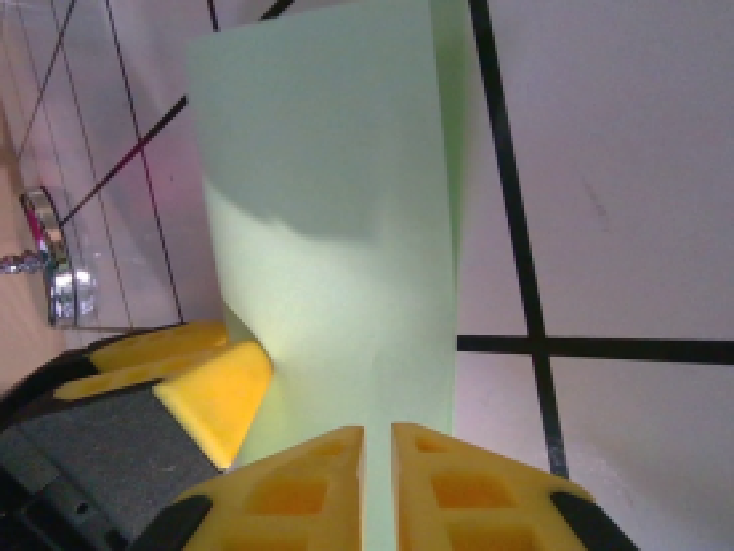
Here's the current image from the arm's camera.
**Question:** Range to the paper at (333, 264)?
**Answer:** The paper at (333, 264) sits about 132 millimetres away.

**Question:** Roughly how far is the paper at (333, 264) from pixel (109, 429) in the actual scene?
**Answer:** About 78 millimetres, straight-line.

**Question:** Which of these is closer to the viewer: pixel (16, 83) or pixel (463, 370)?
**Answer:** It looks like pixel (463, 370) is nearer.

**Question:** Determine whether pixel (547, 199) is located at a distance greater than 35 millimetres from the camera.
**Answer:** Yes.

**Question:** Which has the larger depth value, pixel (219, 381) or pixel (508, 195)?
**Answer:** Pixel (219, 381) is farther.

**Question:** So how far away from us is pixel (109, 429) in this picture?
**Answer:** It's roughly 126 millimetres from the lens.

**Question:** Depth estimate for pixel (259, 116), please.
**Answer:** Pixel (259, 116) sits about 140 millimetres away.

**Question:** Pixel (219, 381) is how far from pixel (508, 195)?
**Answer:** About 102 millimetres.

